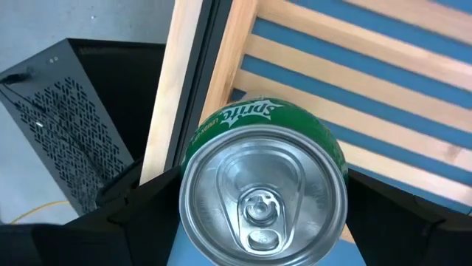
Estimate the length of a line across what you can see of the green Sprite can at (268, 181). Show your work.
Actual size ≈ 5.4 cm
Opposite edges: (182, 181), (344, 181)
Apparent size = 344 − 182 = 162 px
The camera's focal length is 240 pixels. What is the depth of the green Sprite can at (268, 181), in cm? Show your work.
Distance = focal length × actual size / apparent size = 240 × 5.4 / 162 = 8.0 cm
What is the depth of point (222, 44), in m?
0.16
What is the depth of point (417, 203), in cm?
6.9
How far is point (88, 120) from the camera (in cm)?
51.1
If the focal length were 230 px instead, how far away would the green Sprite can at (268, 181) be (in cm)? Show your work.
Distance = focal length × actual size / apparent size = 230 × 5.4 / 162 = 7.7 cm
